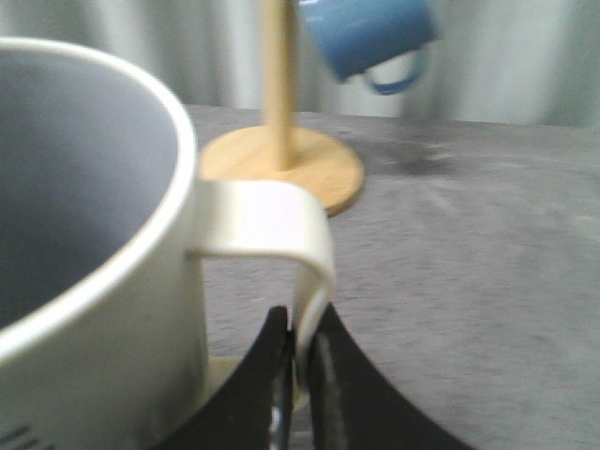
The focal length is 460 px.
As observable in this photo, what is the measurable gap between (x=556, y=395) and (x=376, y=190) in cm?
18.4

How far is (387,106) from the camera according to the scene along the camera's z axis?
48.8 centimetres

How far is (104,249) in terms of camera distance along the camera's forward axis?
0.413ft

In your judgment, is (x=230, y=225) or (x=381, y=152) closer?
(x=230, y=225)

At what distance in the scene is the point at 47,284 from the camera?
0.427 ft

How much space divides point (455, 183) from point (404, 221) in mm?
72

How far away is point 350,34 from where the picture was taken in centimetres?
26.5

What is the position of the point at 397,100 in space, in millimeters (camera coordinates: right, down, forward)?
(106, -119, 487)

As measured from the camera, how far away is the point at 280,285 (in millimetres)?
277

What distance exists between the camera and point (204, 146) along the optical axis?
41.1cm

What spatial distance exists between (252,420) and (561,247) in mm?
306

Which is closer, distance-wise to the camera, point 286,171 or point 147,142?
point 147,142

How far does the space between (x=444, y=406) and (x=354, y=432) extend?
0.583 feet

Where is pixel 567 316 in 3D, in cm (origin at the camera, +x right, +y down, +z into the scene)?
(15.4, 5.8, 26.5)

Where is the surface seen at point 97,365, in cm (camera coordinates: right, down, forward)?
(-2.8, 2.1, 6.4)

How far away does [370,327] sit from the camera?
0.835 feet

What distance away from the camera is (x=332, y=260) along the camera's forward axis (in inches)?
3.36

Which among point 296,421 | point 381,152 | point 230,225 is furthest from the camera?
point 381,152

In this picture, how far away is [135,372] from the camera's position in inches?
2.92

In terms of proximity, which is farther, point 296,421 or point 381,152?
point 381,152

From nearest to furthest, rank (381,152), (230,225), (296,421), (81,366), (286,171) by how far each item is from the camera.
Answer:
1. (81,366)
2. (230,225)
3. (296,421)
4. (286,171)
5. (381,152)

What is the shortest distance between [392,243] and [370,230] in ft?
0.062

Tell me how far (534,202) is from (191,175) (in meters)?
0.345
